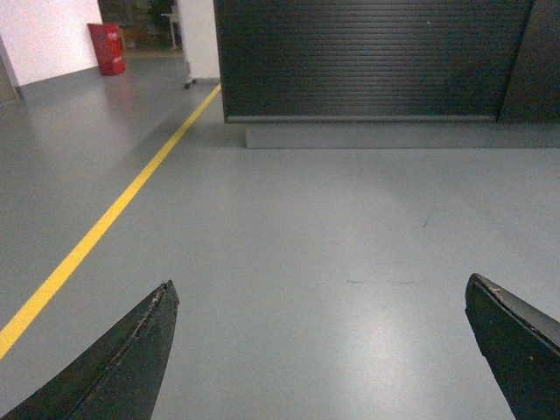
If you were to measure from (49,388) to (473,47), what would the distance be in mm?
1858

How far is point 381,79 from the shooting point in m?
1.599

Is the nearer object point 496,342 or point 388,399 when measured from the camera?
point 496,342

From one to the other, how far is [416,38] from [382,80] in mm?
213

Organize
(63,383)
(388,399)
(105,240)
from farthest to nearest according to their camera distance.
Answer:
1. (105,240)
2. (388,399)
3. (63,383)

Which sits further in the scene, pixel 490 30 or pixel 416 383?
pixel 490 30

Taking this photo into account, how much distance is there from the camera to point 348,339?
80.5cm

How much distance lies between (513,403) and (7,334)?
1054 mm

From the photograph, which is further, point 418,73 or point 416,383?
point 418,73

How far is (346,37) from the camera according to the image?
151.8 cm

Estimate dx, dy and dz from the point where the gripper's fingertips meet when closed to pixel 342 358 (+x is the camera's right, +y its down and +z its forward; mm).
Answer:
(108, 286, 664)

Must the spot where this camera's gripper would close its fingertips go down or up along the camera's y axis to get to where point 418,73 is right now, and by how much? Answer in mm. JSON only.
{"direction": "up", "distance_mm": 666}

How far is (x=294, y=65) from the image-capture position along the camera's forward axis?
1580mm

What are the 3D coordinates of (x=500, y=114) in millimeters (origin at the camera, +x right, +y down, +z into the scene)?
(1003, -484, 1660)

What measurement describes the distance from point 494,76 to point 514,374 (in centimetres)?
186.6

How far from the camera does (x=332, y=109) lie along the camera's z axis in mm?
1671

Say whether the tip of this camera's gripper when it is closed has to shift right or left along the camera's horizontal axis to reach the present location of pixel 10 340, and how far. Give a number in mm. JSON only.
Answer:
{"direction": "left", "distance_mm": 649}

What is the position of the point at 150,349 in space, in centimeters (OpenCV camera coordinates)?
(-3.3, 3.2, 8.3)

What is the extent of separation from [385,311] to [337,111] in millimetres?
1088

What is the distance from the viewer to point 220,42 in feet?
5.069

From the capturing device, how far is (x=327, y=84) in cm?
161.6

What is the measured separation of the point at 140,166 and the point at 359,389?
144.3 cm

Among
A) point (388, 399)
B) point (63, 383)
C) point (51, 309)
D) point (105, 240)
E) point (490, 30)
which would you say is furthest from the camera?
point (490, 30)

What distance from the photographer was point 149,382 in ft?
0.274

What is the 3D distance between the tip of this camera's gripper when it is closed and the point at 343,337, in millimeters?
766

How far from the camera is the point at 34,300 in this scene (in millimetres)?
921

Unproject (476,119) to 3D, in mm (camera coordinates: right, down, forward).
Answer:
(894, -463, 1674)
